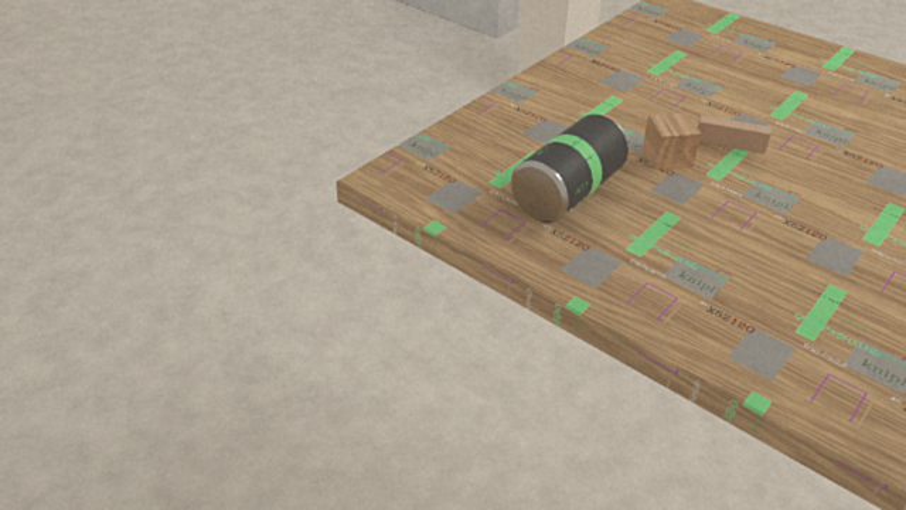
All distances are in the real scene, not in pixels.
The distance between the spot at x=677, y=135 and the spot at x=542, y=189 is 18 cm.
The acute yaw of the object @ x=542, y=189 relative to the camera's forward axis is 38 degrees.
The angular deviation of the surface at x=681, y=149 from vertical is 0 degrees.
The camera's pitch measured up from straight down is 50 degrees.
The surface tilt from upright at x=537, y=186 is 0 degrees.
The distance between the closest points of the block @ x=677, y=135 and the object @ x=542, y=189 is 4 cm.
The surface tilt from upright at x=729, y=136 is 0 degrees.
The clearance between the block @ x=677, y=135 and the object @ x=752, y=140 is 2 cm.
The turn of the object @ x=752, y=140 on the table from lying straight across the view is 18 degrees.
